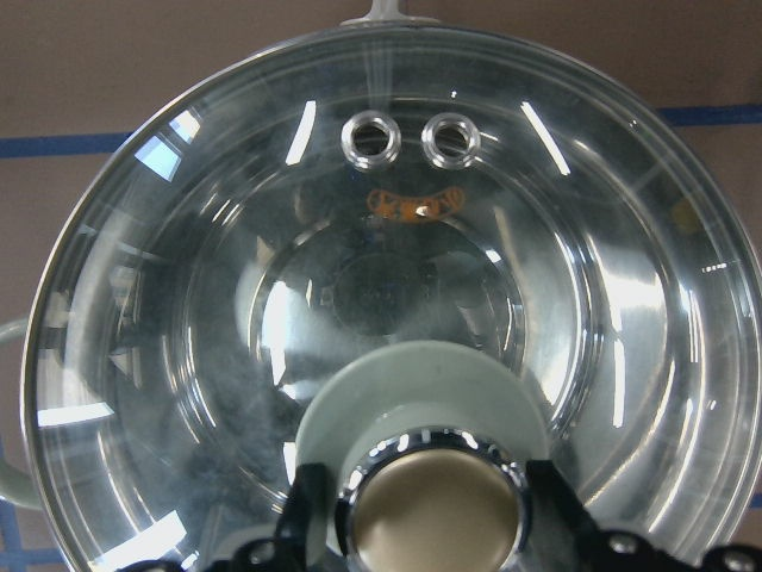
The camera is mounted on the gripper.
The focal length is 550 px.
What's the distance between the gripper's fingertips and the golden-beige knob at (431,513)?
Approx. 0.040 m.
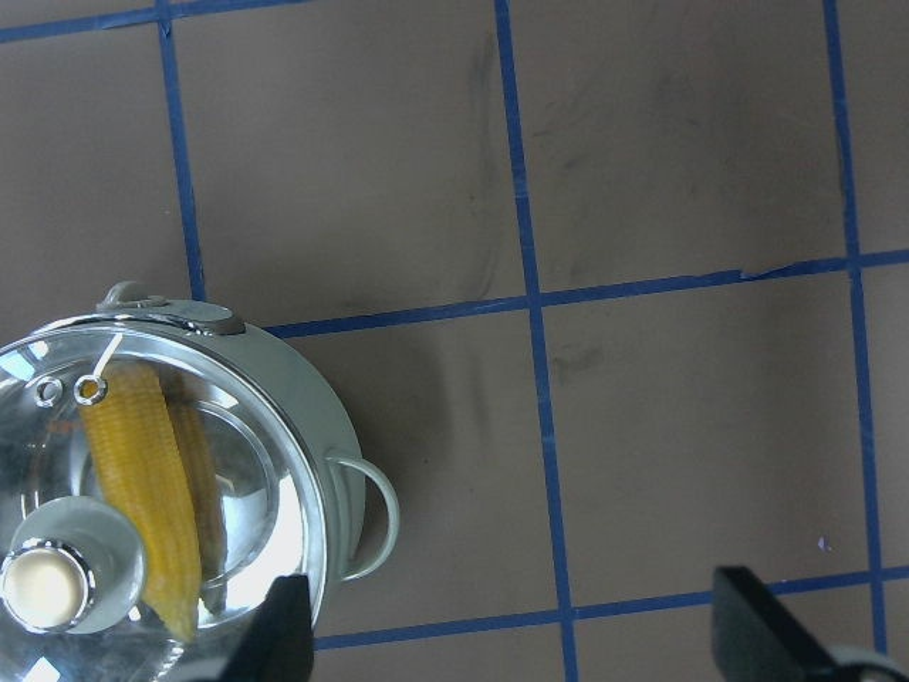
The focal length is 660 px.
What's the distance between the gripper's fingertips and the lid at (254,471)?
Approx. 0.322 m.
